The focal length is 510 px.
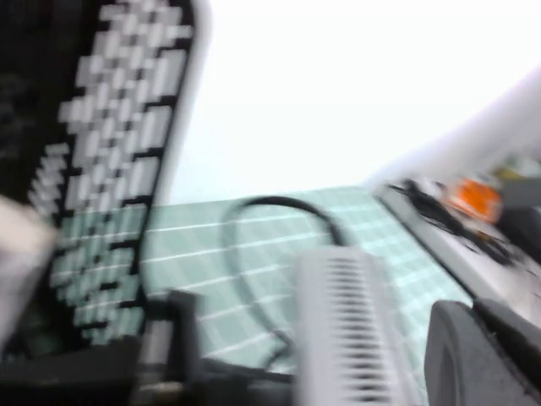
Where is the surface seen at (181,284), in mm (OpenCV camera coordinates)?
(-94, 79, 530)

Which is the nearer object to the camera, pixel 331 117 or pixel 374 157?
pixel 331 117

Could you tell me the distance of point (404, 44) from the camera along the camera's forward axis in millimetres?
646

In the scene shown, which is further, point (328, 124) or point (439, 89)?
point (439, 89)

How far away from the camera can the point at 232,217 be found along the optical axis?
677 mm

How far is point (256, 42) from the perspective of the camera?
0.472 m

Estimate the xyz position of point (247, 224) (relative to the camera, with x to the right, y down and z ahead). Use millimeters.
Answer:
(-34, 22, 686)

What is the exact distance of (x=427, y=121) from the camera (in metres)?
0.910

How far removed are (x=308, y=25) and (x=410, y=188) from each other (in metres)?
0.645

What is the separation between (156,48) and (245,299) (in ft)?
1.176

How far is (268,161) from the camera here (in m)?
0.667

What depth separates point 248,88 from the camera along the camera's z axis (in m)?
0.519

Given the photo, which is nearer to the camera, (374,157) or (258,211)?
(258,211)

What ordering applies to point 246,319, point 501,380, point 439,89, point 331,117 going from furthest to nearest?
point 439,89 > point 331,117 > point 246,319 > point 501,380

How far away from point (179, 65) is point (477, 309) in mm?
205

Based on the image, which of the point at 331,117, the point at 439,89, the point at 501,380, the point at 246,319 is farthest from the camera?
the point at 439,89

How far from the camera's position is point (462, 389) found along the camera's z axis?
7.9cm

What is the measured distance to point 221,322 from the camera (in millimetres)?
524

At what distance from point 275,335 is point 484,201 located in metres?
0.820

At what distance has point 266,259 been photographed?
2.147 feet

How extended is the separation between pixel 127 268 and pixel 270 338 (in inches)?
10.05

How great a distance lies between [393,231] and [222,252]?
0.450m

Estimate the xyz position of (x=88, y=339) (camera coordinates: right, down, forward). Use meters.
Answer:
(-0.132, 0.094, 0.371)
